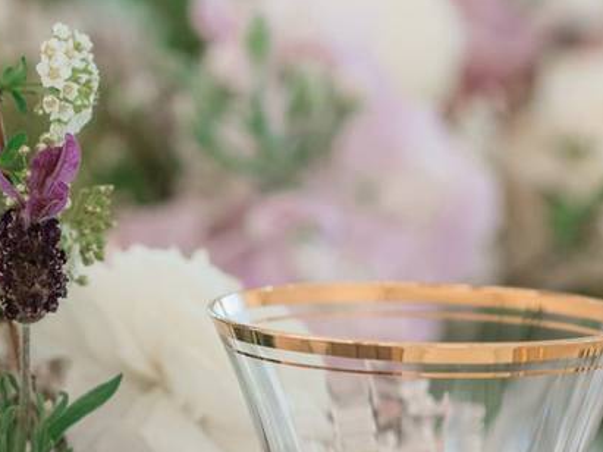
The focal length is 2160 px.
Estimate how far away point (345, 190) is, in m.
0.550
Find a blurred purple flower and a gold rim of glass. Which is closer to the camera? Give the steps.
Blurred purple flower: at (352, 212), depth ≈ 54.8 cm
Gold rim of glass: at (492, 303), depth ≈ 41.4 cm
Comparison: 41.4 < 54.8
Closer to the camera: gold rim of glass
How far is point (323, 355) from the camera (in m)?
0.372
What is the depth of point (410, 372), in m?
0.373
